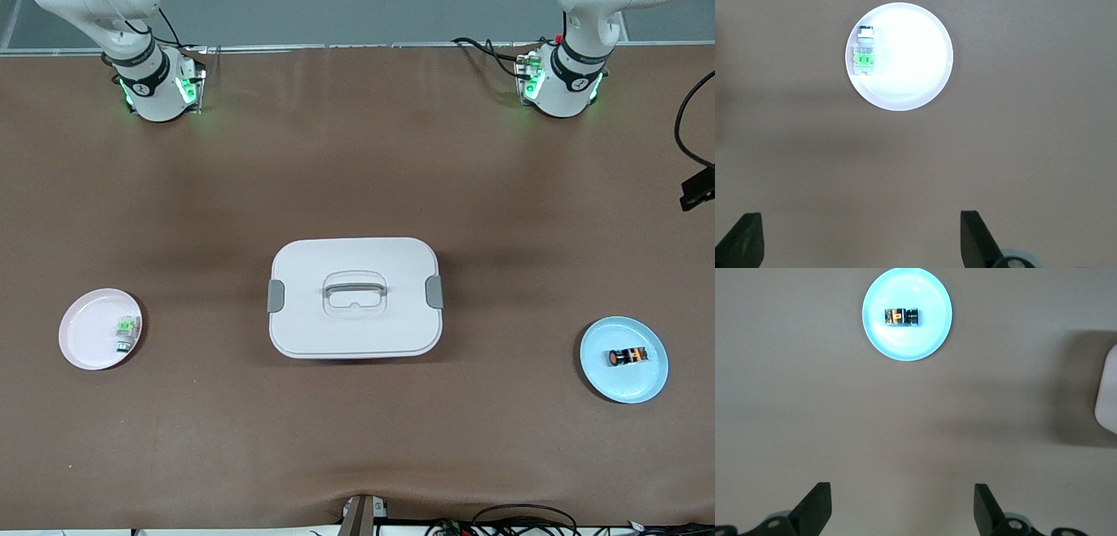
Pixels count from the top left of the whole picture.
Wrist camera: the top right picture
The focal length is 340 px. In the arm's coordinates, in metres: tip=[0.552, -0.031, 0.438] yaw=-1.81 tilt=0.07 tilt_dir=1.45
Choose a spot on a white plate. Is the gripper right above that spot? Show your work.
White plate: pixel (913, 64)
Where the gripper would land: (893, 99)
Gap right in the picture ≈ 0.034 m
Gap up in the picture ≈ 0.061 m
Picture right, in the arm's axes = (cos(yaw), sin(yaw)) = (cos(-1.81), sin(-1.81)) = (-0.237, -0.972)
Picture up, in the arm's axes = (-sin(yaw), cos(yaw)) = (0.972, -0.237)
Move = gap right × picture right + gap up × picture up = 0.034 × (-0.237, -0.972) + 0.061 × (0.972, -0.237) = (0.051, -0.048) m
Goal = tip + move = (0.552, -0.031) + (0.051, -0.048) = (0.603, -0.079) m
Distance to move = √(0.051² + (-0.048)²) = 0.070 m
Lined up (within 0.02 m)? 0.070 ≥ 0.02, so no
